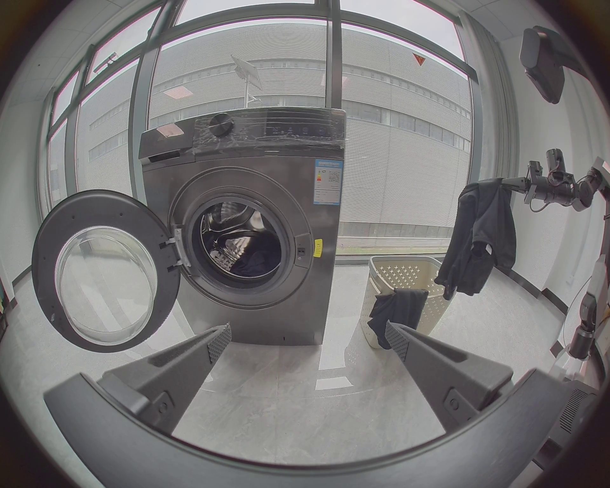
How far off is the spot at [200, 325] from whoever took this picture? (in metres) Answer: about 0.585 m
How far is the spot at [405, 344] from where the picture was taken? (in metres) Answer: about 0.072 m
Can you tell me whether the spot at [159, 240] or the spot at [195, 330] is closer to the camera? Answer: the spot at [159, 240]
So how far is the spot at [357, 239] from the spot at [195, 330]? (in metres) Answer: about 1.242 m
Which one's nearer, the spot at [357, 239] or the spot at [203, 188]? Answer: the spot at [203, 188]
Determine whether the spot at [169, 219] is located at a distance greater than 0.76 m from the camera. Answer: no
